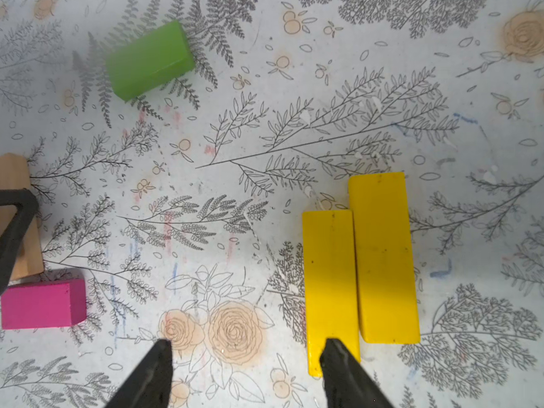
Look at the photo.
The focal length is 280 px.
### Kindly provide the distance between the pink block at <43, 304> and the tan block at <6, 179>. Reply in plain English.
Just about 9.6cm.

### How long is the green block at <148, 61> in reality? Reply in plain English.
Looks like 6.4cm.

